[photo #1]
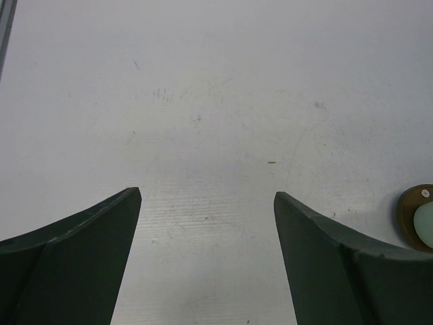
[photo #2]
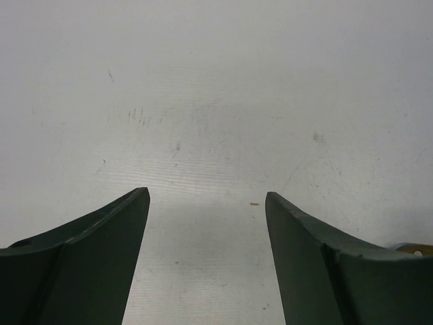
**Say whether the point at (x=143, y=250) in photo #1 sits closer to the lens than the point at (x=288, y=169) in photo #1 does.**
yes

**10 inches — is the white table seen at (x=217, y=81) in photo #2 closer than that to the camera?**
no

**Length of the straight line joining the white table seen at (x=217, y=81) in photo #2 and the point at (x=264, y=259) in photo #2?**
9.7 inches

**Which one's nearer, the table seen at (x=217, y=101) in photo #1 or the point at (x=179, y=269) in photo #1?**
the point at (x=179, y=269) in photo #1

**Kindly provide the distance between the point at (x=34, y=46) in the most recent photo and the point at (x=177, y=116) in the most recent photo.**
8.4 inches

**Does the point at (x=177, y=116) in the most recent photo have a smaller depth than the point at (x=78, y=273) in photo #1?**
no

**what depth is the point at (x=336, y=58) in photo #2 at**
15.3 inches

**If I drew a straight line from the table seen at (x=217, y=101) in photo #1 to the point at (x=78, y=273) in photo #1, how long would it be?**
13.8 inches

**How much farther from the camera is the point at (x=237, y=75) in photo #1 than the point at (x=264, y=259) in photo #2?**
3.2 inches

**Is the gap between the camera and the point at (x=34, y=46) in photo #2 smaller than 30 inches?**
yes

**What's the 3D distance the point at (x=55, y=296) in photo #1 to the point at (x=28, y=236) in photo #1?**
0.8 inches

